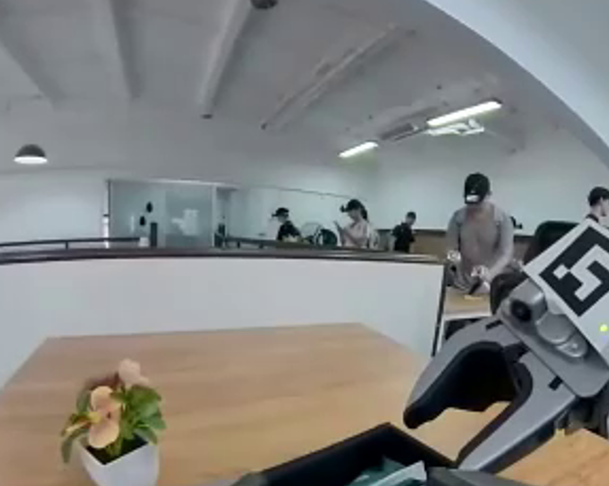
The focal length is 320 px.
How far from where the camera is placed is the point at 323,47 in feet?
13.11

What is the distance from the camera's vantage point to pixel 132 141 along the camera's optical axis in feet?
17.34

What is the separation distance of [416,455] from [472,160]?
18.224 ft

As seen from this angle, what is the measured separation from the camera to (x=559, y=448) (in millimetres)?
344

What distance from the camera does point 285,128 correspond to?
237.99 inches

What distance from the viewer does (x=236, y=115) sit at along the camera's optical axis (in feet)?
19.17

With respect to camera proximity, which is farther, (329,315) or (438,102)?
(438,102)

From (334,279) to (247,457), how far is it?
2.673 ft

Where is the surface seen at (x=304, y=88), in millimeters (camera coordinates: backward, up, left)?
(-4898, 2404, 30)

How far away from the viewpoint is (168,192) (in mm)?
5646

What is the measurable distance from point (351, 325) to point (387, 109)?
505.0cm

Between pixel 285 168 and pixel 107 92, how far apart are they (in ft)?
11.23

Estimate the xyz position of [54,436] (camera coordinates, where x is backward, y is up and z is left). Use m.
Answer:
(-0.360, -0.263, 0.383)

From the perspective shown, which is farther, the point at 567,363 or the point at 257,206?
the point at 257,206

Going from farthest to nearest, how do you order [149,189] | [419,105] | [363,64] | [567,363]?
[149,189] → [419,105] → [363,64] → [567,363]

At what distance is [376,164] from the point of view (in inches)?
253.61

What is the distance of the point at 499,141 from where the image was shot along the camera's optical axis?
4.54 m

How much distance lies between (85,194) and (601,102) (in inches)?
269.06

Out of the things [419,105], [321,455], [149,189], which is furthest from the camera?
[149,189]

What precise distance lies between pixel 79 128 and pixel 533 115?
22.542ft

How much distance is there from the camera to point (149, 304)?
2.965 ft

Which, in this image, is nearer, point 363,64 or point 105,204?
point 363,64

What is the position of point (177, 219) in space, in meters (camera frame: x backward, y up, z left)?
(-5.723, 0.460, 2.282)
